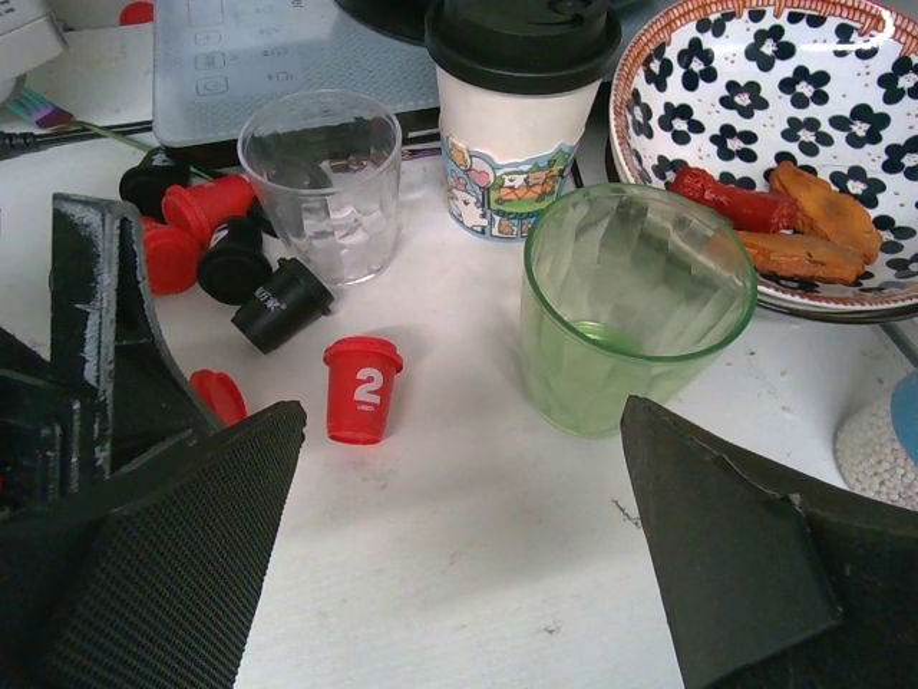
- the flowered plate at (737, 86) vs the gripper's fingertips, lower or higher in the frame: higher
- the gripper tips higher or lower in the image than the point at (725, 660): higher
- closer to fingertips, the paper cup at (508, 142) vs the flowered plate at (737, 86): the paper cup
